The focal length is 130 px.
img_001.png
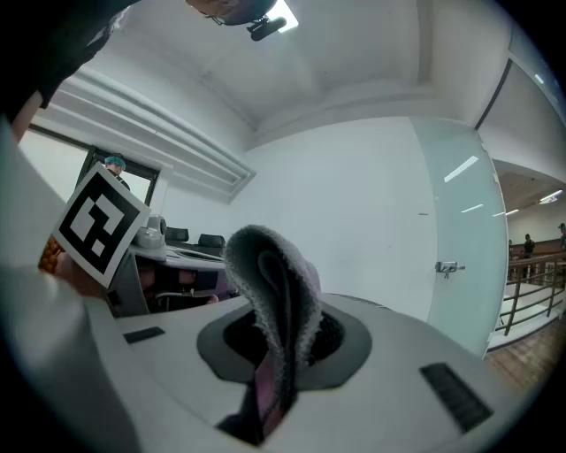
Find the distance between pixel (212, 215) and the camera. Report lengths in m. approximately 1.70 m
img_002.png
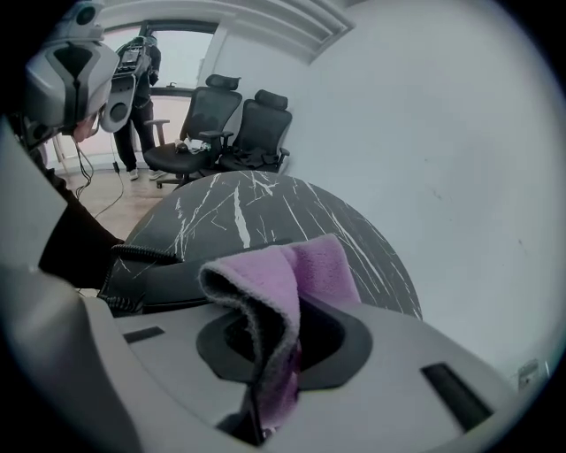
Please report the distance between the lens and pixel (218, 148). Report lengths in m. approximately 0.95 m
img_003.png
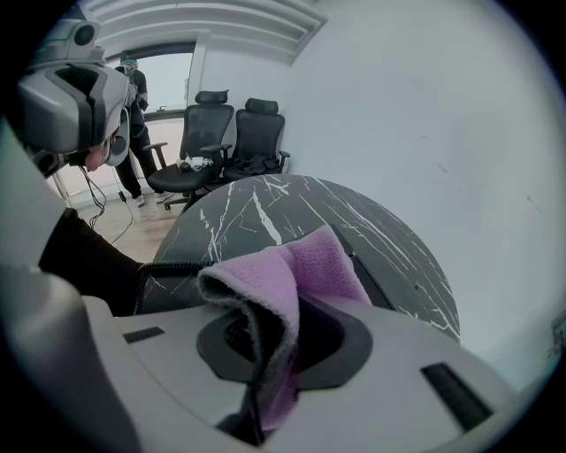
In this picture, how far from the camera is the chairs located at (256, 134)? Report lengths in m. approximately 1.21 m
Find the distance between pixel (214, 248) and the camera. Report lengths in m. approximately 0.21 m
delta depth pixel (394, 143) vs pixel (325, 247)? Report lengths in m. approximately 0.35 m
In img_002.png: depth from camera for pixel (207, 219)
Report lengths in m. approximately 0.24 m
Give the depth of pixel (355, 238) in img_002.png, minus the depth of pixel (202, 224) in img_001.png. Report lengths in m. -1.17 m
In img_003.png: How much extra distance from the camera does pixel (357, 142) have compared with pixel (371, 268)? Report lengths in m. approximately 0.39 m
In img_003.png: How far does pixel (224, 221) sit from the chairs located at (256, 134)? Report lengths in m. approximately 1.33 m
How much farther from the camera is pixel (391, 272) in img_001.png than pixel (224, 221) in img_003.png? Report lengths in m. 0.60 m
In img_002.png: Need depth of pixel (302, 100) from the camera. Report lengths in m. approximately 1.08 m
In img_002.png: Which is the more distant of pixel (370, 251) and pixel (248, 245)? pixel (370, 251)
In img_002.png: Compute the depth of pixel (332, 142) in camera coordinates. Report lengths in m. approximately 0.80 m
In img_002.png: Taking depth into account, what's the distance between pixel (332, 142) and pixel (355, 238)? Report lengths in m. approximately 0.73 m
